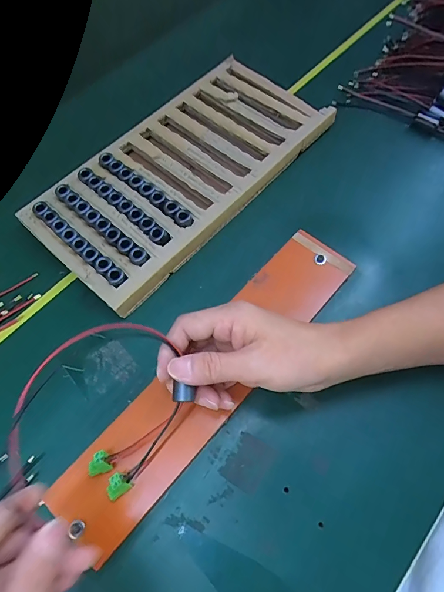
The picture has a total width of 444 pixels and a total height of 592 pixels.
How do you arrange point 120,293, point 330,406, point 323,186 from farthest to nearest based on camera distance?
1. point 323,186
2. point 120,293
3. point 330,406

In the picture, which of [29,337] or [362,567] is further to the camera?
[29,337]

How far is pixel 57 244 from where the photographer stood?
38.2 cm

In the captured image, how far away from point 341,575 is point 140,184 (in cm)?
40.0

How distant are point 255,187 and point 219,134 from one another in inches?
4.10

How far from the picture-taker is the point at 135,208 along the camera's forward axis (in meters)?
0.389

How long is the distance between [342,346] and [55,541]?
0.721 feet

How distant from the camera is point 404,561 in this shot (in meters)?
0.267

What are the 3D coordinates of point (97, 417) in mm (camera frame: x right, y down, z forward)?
(-112, 110, 328)

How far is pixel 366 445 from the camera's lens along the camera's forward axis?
0.987 feet

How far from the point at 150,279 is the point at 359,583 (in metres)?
0.301

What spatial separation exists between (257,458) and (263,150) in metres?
0.335

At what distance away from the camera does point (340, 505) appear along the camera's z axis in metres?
0.291

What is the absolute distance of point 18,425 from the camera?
32.5 cm

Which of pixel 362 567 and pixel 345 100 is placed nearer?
pixel 362 567

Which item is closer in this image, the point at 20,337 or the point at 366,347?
the point at 366,347

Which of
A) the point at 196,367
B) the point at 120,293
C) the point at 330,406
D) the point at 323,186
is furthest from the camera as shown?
the point at 323,186

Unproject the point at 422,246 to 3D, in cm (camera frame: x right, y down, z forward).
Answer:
(22.4, -5.5, 40.7)

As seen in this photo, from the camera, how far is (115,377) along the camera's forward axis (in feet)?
1.127

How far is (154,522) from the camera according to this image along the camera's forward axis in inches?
11.49

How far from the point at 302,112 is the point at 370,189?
133 mm

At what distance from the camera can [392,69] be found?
0.474 metres

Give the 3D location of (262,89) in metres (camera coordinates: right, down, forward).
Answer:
(0.054, -0.273, 0.482)
